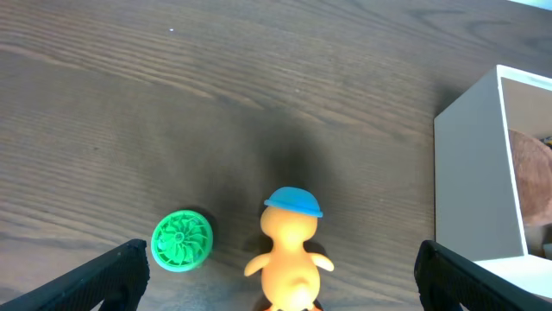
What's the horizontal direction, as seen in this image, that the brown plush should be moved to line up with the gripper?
left

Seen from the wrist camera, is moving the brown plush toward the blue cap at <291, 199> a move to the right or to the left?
left

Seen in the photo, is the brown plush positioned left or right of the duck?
right

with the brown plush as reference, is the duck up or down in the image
down

